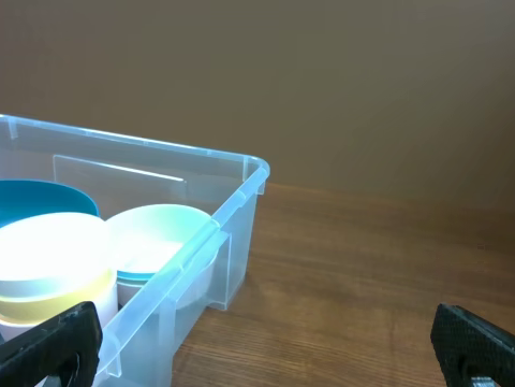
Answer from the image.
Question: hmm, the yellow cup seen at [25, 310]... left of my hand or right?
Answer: left

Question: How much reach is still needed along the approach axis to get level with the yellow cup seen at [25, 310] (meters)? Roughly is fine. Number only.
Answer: 0.08

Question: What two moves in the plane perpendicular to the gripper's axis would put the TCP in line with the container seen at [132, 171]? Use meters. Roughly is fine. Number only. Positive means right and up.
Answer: (-0.17, -0.08)

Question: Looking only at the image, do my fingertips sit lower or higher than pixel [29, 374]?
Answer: higher

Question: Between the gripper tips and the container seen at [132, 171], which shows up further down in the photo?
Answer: the gripper tips

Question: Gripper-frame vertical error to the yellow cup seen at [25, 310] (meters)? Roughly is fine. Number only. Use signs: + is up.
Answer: -0.07

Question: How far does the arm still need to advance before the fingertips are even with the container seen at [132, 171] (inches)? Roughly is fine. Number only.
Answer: 12

